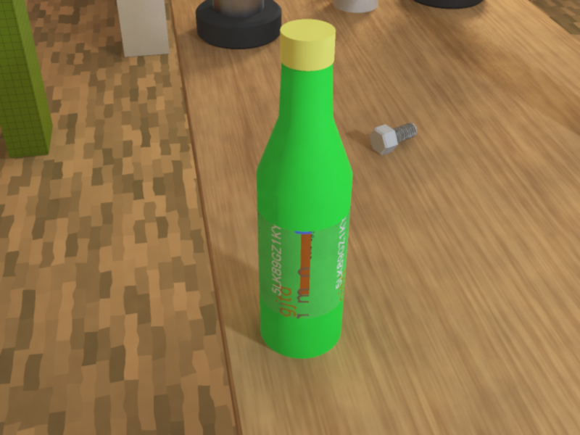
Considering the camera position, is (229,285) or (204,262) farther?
(204,262)

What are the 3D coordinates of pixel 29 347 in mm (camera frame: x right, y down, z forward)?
(-486, 243, 1323)

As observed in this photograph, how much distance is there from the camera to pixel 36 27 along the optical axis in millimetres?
2512

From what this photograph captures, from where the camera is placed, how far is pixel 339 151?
421 millimetres

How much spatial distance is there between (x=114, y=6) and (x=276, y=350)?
2442 millimetres

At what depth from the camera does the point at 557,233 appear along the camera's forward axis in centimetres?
61.7

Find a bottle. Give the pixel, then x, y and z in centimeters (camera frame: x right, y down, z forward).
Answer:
(304, 201), at (0.8, -0.9, 41.8)

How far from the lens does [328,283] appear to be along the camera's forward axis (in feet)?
1.525

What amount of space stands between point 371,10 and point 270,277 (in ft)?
2.176

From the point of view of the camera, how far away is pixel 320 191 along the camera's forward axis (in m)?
0.417

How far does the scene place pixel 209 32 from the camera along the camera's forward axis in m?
0.908

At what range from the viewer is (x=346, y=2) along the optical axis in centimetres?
101.1

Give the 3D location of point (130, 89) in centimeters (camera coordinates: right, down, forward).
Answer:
(-48.4, -38.7, 214.6)

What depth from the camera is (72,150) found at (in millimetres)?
1870

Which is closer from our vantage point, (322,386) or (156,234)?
(322,386)

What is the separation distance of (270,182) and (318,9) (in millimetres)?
667

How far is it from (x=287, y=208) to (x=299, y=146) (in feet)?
0.128
